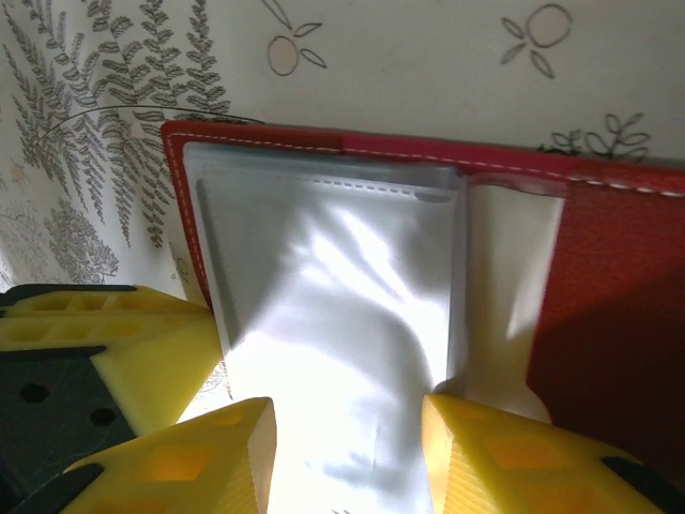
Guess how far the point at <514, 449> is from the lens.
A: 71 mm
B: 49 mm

A: 71 mm

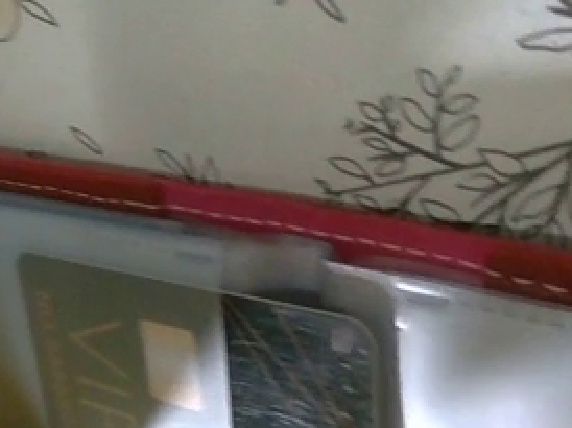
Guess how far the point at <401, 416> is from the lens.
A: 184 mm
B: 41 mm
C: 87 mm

C: 87 mm

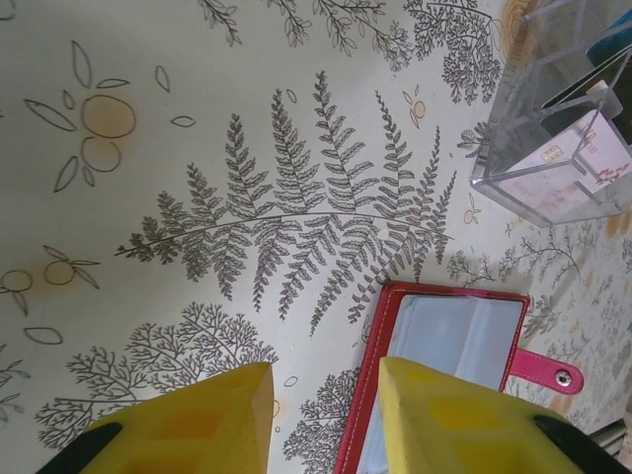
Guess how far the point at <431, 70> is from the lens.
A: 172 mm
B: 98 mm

A: 172 mm

